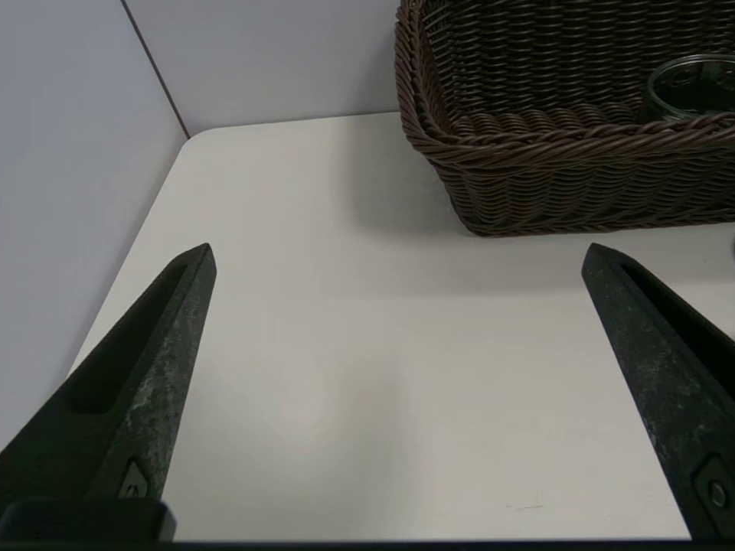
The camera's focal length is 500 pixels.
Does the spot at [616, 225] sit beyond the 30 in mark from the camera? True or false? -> False.
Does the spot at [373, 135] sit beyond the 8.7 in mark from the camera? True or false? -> True.
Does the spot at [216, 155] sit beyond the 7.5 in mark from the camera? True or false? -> True.
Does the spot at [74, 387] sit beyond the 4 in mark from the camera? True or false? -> False.
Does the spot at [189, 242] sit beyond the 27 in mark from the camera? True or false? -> False.
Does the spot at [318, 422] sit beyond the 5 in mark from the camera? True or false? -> True.
